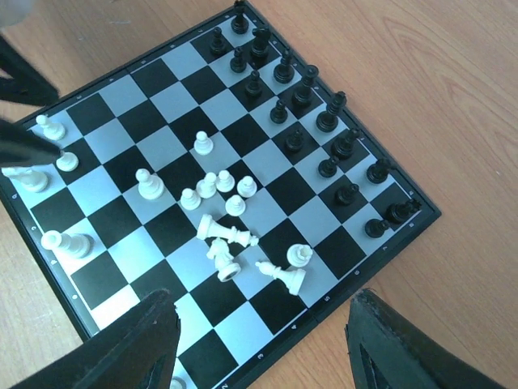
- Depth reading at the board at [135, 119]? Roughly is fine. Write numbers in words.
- Twenty-seven centimetres
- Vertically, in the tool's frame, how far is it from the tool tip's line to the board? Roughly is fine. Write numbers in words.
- Up one centimetre
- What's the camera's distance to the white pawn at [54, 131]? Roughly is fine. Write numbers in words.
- Twenty-six centimetres
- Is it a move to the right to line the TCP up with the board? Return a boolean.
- False
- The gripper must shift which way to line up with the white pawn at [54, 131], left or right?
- Left
